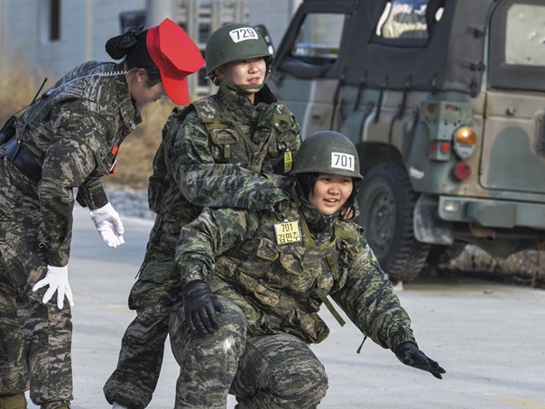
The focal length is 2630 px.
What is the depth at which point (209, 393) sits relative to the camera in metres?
9.01

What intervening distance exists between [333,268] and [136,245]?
48.6ft

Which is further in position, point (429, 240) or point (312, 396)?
point (429, 240)

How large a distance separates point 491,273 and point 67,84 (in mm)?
13565

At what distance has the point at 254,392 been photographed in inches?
376

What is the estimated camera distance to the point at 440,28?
19537mm

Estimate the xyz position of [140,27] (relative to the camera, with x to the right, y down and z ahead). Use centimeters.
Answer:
(-55, -74, 1091)

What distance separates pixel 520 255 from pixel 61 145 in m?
13.9

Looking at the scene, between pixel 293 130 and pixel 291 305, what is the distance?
3.98 feet

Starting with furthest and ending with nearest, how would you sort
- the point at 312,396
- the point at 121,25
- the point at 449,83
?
1. the point at 121,25
2. the point at 449,83
3. the point at 312,396

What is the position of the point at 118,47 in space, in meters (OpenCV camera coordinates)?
(-0.61, -0.63, 10.45)

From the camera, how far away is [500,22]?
1946 centimetres

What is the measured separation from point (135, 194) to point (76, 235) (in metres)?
8.76

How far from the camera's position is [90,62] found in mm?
10833

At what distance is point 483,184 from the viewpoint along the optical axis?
1940 centimetres

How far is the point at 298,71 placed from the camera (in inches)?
878

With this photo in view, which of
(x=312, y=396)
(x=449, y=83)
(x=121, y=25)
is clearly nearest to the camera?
(x=312, y=396)

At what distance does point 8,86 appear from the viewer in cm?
4751

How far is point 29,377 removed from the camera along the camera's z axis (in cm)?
1106

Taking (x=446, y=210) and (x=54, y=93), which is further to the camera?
(x=446, y=210)

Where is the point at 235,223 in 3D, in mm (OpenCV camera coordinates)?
(-137, 69, 9624)

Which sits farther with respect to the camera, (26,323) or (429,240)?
(429,240)

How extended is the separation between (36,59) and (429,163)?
3968 cm
